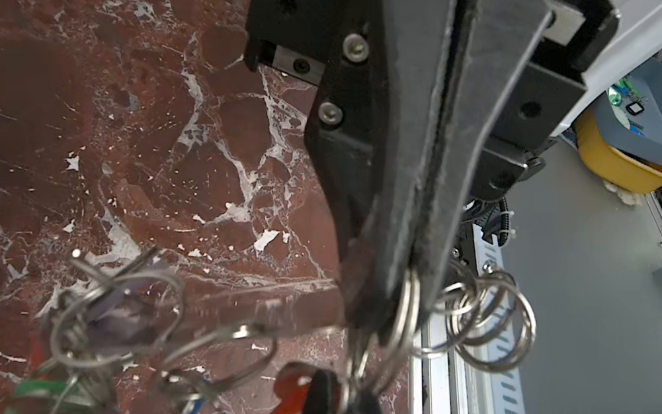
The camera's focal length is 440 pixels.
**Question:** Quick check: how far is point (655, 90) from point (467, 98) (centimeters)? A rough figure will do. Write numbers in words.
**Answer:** Ninety-six centimetres

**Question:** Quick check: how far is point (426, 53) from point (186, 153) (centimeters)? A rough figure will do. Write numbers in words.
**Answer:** Thirty-four centimetres

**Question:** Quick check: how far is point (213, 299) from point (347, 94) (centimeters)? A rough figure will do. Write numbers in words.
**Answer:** Twenty-six centimetres

